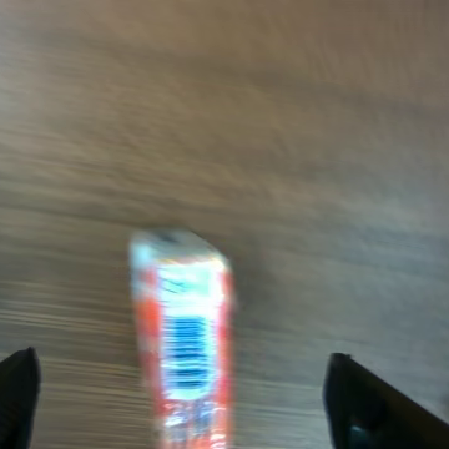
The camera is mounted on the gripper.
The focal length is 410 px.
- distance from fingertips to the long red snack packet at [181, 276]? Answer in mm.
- The fingertips are 33 mm from the long red snack packet at [181, 276].
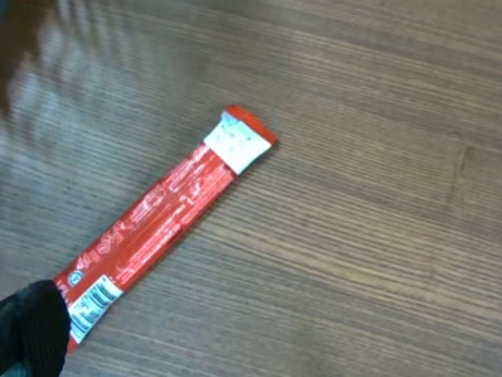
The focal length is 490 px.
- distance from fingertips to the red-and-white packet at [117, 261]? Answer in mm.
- The fingertips are 183 mm from the red-and-white packet at [117, 261].
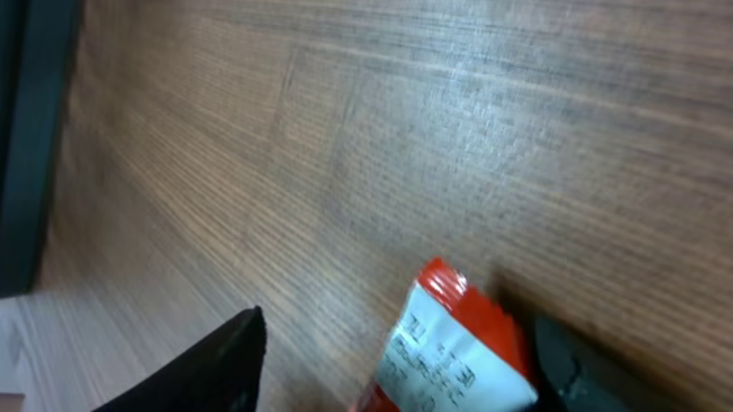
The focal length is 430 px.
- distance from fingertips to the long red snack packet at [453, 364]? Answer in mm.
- The fingertips are 15 mm from the long red snack packet at [453, 364].
